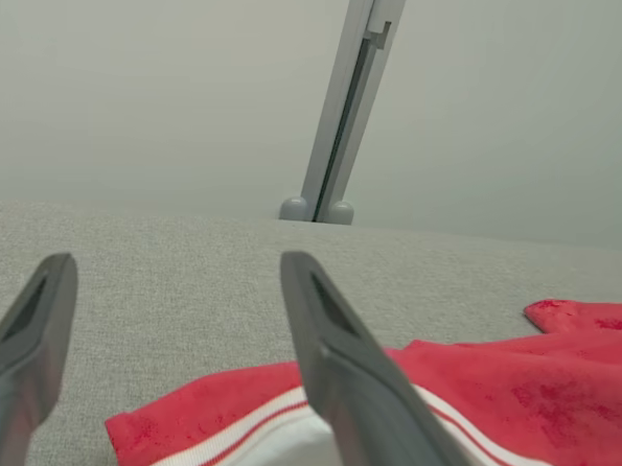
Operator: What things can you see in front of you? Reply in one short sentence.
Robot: I can see a red and white cloth, a grey textured surface, pale panels, a metal post and my two gripper fingers.
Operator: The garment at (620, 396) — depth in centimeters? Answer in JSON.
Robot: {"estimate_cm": 24.8}
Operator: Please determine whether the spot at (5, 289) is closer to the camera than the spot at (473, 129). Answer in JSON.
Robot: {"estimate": true}
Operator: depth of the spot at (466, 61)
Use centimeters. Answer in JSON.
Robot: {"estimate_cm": 75.4}
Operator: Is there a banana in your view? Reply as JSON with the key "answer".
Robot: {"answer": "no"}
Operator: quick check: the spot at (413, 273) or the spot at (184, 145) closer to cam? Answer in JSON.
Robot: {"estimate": "spot at (413, 273)"}
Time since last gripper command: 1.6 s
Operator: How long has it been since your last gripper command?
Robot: 1.6 seconds
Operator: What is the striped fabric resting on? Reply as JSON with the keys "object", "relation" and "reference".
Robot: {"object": "striped fabric", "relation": "on", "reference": "grey textured surface"}
